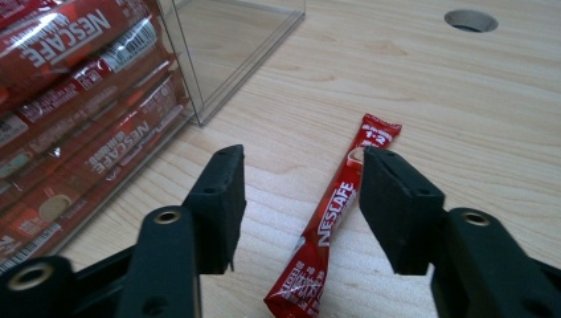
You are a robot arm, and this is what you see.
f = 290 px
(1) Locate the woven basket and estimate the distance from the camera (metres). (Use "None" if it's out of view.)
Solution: None
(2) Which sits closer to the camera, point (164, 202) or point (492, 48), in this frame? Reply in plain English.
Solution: Point (164, 202) and point (492, 48) differ in depth, and the closer of them is point (164, 202).
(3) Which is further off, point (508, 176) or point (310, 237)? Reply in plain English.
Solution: Of point (508, 176) and point (310, 237), the more remote from the camera is point (508, 176).
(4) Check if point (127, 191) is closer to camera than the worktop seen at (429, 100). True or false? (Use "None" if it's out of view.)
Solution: true
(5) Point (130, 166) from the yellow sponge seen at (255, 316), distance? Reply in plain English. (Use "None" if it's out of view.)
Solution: None
